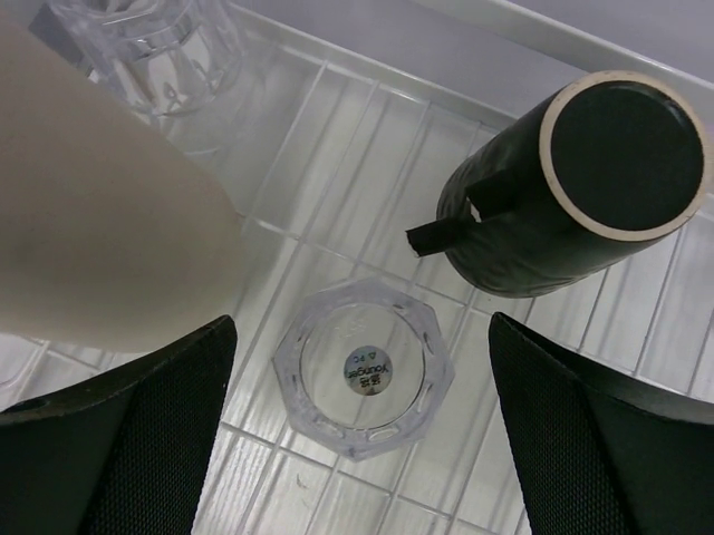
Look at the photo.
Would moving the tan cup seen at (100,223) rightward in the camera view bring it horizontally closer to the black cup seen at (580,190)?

yes

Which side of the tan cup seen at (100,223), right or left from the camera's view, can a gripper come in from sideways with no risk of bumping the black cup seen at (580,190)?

left

